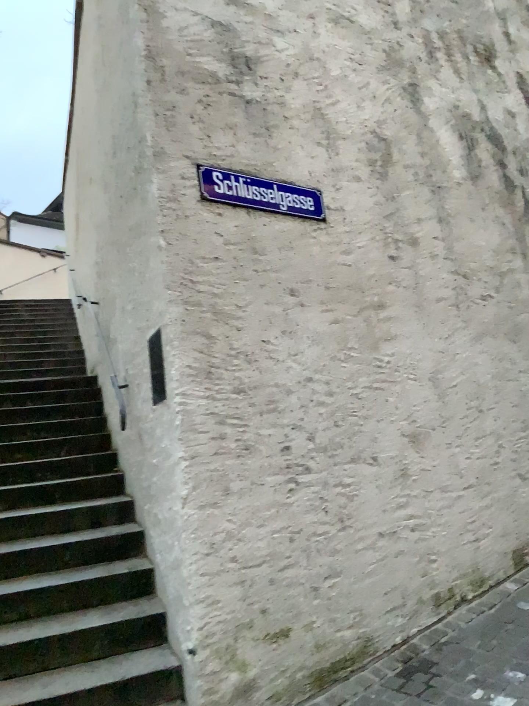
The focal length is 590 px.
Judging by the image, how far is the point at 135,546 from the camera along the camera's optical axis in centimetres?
369

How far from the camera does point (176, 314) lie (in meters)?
2.90

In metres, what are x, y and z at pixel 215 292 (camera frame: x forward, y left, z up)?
(3.04, 0.25, 0.27)

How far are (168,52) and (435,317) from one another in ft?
7.86

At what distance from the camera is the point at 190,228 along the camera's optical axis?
3.05 m

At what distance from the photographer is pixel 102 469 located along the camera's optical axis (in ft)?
14.8

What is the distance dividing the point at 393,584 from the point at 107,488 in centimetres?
217

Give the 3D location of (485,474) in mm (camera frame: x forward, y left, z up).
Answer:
(3938, -1488, -865)

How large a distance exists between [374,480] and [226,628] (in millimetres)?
1202

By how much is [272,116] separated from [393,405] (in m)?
1.96

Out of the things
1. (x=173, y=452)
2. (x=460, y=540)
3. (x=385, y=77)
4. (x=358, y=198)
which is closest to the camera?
(x=173, y=452)

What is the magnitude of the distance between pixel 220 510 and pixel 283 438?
528 millimetres

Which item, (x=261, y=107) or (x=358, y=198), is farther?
(x=358, y=198)

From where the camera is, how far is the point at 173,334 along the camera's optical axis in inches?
114

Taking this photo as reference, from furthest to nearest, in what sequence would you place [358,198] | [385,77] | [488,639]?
[385,77], [358,198], [488,639]

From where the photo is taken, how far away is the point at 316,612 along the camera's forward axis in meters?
2.89

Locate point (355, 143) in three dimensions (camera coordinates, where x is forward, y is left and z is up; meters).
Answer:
(4.07, -0.64, 1.40)

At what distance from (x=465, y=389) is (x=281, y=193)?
187 centimetres

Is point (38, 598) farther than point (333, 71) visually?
No

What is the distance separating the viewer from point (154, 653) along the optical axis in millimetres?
2842

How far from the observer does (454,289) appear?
430cm

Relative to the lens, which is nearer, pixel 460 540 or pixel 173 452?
pixel 173 452

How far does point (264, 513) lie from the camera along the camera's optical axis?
2877 mm
